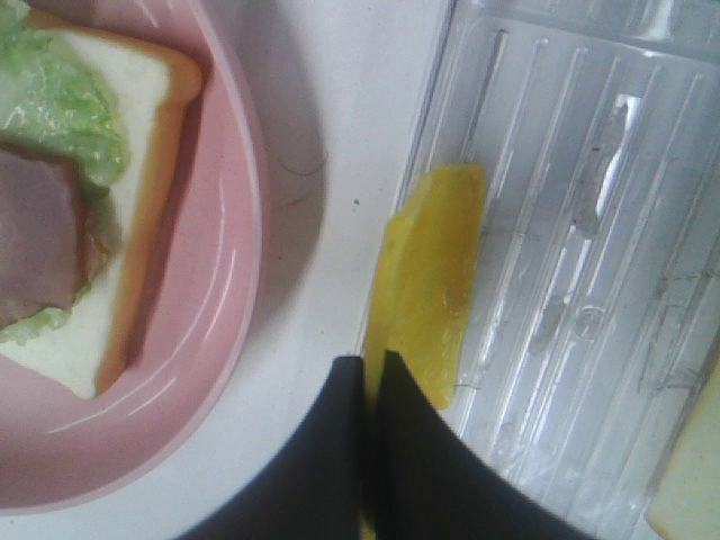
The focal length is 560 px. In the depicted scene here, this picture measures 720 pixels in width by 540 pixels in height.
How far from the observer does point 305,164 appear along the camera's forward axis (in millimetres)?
178

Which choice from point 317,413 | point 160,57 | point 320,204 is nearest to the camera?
point 317,413

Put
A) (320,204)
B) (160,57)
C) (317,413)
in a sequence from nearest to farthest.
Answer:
(317,413), (160,57), (320,204)

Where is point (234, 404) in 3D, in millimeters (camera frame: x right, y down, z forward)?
(-45, 56, 204)

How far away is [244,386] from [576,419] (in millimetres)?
115

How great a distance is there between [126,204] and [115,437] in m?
0.082

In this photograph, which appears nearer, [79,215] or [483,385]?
[79,215]

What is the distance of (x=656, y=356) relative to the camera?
181 millimetres

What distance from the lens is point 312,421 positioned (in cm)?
8.9

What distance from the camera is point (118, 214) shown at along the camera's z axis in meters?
0.163

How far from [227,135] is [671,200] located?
131 millimetres

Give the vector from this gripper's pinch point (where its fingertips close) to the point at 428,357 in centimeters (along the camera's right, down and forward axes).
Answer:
(2.0, 0.1, 4.9)

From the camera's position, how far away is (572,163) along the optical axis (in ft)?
0.551

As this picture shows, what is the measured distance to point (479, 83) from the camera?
16.4 centimetres

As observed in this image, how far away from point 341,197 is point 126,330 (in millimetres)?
80

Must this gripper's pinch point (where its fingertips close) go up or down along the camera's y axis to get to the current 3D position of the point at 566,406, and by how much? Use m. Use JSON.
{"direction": "down", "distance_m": 0.021}

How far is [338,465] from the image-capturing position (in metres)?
0.077

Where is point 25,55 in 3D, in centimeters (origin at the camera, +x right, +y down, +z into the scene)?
(-8.9, -5.2, 15.1)

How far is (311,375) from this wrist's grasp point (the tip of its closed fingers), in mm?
81

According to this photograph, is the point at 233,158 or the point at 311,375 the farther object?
the point at 311,375

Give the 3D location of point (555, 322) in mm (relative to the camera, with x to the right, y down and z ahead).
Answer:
(63, 23, 182)

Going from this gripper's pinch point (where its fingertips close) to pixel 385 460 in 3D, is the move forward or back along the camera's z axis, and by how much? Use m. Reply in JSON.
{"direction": "back", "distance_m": 0.029}

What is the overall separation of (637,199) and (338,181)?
9.0cm

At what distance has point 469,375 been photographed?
190 mm

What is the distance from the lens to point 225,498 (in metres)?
0.216

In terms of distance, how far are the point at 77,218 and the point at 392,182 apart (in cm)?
9.1
